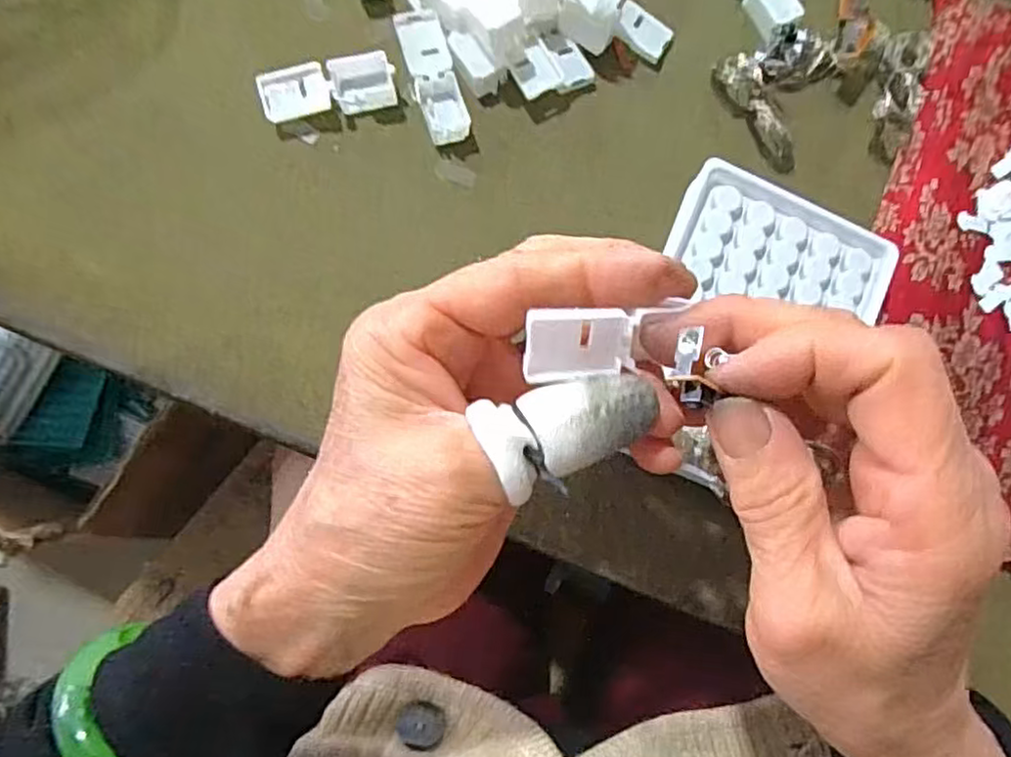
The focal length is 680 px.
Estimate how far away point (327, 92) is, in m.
0.289
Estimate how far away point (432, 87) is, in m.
0.296
